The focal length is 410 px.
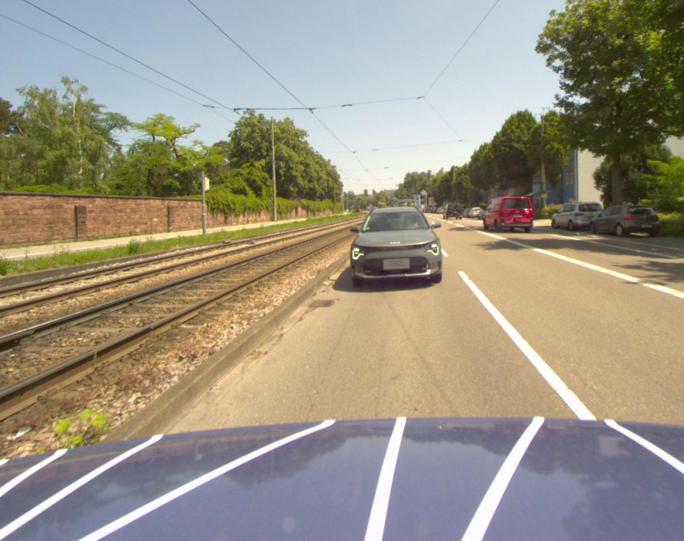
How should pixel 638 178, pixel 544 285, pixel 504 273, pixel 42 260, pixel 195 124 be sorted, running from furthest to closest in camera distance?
pixel 195 124 > pixel 638 178 > pixel 42 260 > pixel 504 273 > pixel 544 285

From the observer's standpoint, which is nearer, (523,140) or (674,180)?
(674,180)

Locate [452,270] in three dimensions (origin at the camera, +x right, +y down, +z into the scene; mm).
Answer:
(2924, -16, 10282)

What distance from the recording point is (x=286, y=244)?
20073 mm

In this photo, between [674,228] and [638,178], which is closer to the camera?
[674,228]

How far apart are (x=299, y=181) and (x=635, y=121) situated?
48146mm

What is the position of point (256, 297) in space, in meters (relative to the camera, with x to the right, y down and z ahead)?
(-1.58, 0.48, 8.42)

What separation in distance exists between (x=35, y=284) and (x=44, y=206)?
9275 mm

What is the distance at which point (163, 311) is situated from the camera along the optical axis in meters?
7.78

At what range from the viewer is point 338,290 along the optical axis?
28.7 feet

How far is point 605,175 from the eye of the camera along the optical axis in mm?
27512

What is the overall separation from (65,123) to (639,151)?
4667 cm

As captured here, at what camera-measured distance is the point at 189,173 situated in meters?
56.6

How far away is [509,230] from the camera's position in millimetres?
19093

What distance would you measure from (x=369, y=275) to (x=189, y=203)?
24034 mm

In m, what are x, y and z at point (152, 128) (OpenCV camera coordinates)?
(-22.82, -17.75, 52.32)

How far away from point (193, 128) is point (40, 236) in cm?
4064

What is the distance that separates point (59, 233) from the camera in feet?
61.6

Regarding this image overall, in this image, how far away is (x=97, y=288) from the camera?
10.4m

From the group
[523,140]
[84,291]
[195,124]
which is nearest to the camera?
[84,291]

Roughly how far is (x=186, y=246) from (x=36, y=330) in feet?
35.8

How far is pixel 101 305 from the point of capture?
8362mm

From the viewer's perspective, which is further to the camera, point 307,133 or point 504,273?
point 307,133
